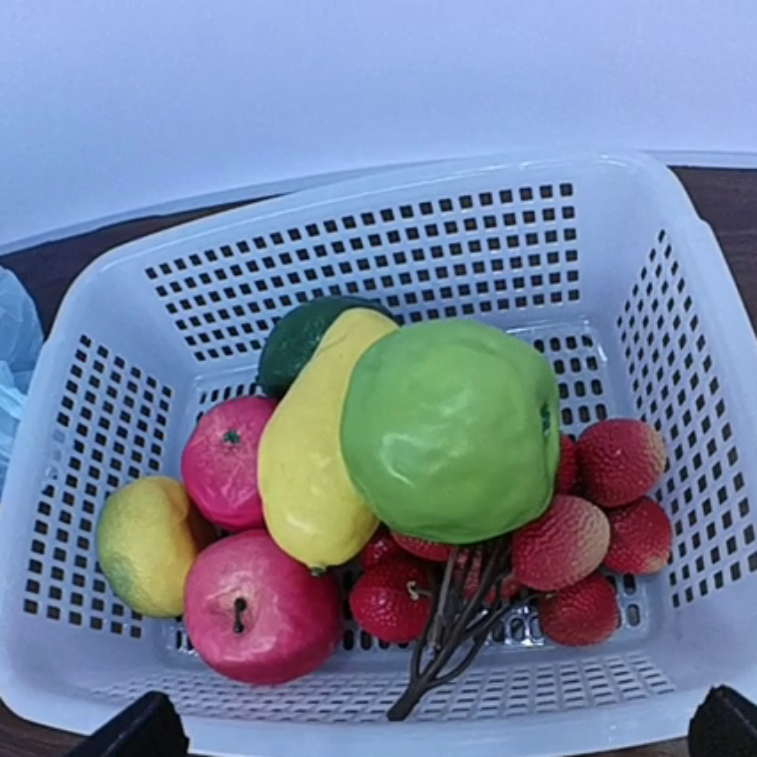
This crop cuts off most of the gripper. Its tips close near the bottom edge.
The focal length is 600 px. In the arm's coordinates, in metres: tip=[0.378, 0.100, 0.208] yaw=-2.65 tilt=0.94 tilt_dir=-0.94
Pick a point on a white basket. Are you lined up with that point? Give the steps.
White basket: at (585, 254)
Going straight down, the gripper lands at: (497, 731)
Offset right in the picture ~ 0.058 m
Offset up in the picture ~ 0.235 m
Picture right, in the arm's axes = (cos(yaw), sin(yaw)) = (cos(-2.65), sin(-2.65)) = (-0.882, -0.472)
Picture up, in the arm's axes = (-sin(yaw), cos(yaw)) = (0.472, -0.882)
Move = offset right * picture right + offset up * picture up = 0.058 * (-0.882, -0.472) + 0.235 * (0.472, -0.882) = (0.060, -0.235) m
Goal = tip + move = (0.378, 0.100) + (0.060, -0.235) = (0.438, -0.135) m
Distance to move = sqrt(0.060**2 + (-0.235)**2) = 0.243 m
Lined up (within 0.02 m)? 0.243 >= 0.02, so no
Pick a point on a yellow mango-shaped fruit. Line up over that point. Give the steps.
Yellow mango-shaped fruit: at (320, 521)
Going straight down, the gripper lands at: (497, 731)
Offset right in the picture ~ -0.067 m
Offset up in the picture ~ 0.081 m
Picture right, in the arm's axes = (cos(yaw), sin(yaw)) = (cos(-2.65), sin(-2.65)) = (-0.882, -0.472)
Picture up, in the arm's axes = (-sin(yaw), cos(yaw)) = (0.472, -0.882)
Move = offset right * picture right + offset up * picture up = -0.067 * (-0.882, -0.472) + 0.081 * (0.472, -0.882) = (0.097, -0.040) m
Goal = tip + move = (0.378, 0.100) + (0.097, -0.040) = (0.475, 0.060) m
Distance to move = sqrt(0.097**2 + (-0.040)**2) = 0.105 m
Lined up to begin with (within 0.02 m)? 0.105 >= 0.02, so no
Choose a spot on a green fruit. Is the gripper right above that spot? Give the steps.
Green fruit: at (450, 411)
Going straight down, the gripper lands at: (497, 731)
Offset right in the picture ~ -0.005 m
Offset up in the picture ~ 0.091 m
Picture right, in the arm's axes = (cos(yaw), sin(yaw)) = (cos(-2.65), sin(-2.65)) = (-0.882, -0.472)
Picture up, in the arm's axes = (-sin(yaw), cos(yaw)) = (0.472, -0.882)
Move = offset right * picture right + offset up * picture up = -0.005 * (-0.882, -0.472) + 0.091 * (0.472, -0.882) = (0.047, -0.078) m
Goal = tip + move = (0.378, 0.100) + (0.047, -0.078) = (0.425, 0.022) m
Distance to move = sqrt(0.047**2 + (-0.078)**2) = 0.091 m
Lined up (within 0.02 m)? 0.091 >= 0.02, so no
